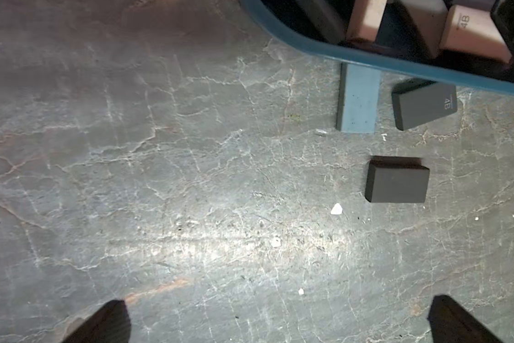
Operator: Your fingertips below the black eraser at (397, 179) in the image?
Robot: Yes.
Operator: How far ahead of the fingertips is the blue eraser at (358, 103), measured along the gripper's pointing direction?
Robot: To be level with the blue eraser at (358, 103), the gripper must still advance 12.6 centimeters.
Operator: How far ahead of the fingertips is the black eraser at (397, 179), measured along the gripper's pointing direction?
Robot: To be level with the black eraser at (397, 179), the gripper must still advance 12.0 centimeters.
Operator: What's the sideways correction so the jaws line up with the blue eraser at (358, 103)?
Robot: With respect to the gripper tips, the lateral displacement of the blue eraser at (358, 103) is 5.2 centimeters right.
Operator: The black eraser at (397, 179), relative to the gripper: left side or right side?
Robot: To line up with the black eraser at (397, 179), the gripper must shift right.
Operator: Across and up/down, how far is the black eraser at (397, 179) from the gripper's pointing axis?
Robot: In the gripper frame, pointing the fingers straight at the black eraser at (397, 179) calls for a shift of 8.4 centimeters right and 3.5 centimeters down.
